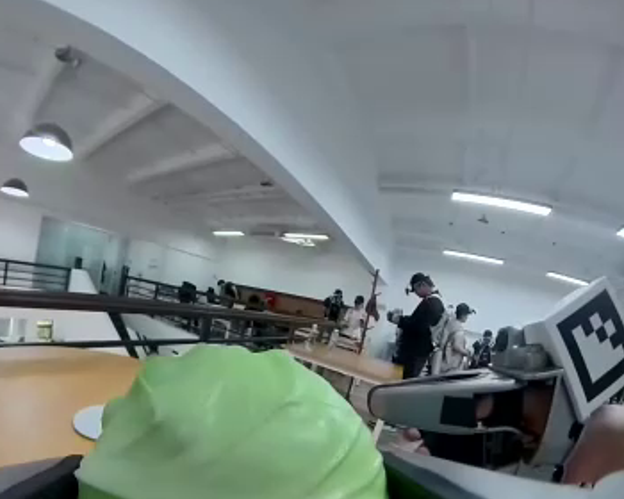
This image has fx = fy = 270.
Q1. Let me know the depth of the point at (13,225). Measure in metres.
A1. 3.54 m

Q2. The point at (72,318) or the point at (327,91), farther from camera?
A2. The point at (72,318)

Q3. Compute the depth of the point at (38,211) in camera coordinates. Measure in metres.
A3. 4.09 m

Q4. The point at (378,122) vs the point at (296,107), which is nearer the lens?
A4. The point at (296,107)

Q5. How far does the camera sit from the point at (152,227) (metres)?
A5. 6.83 m

Q6. How far does the point at (327,91) sit from the point at (296,107) (metres)?
A6. 0.68 m

